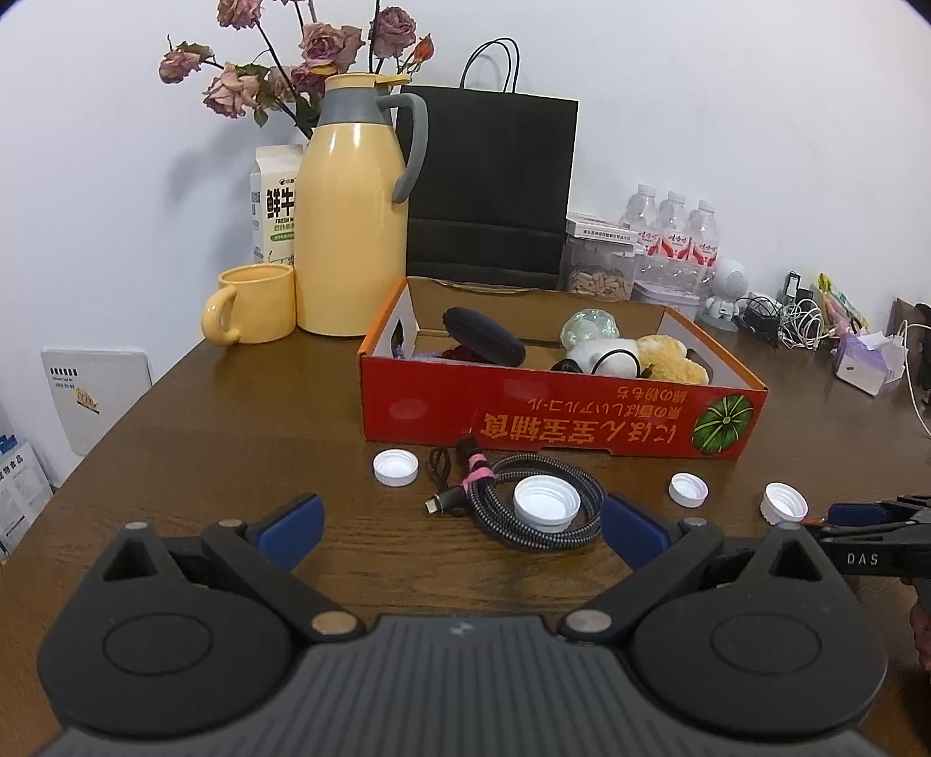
> Depth-wise, the red box or the yellow jug: which comes first?
[a] the red box [b] the yellow jug
a
> Planning a pinch grasp on the white cap seen at (395, 466): how wide is it?
[a] 3.0cm [b] 1.4cm [c] 0.7cm
a
> What depth does the camera see the white cap seen at (395, 466) at?
[a] 15.1cm [b] 28.6cm
b
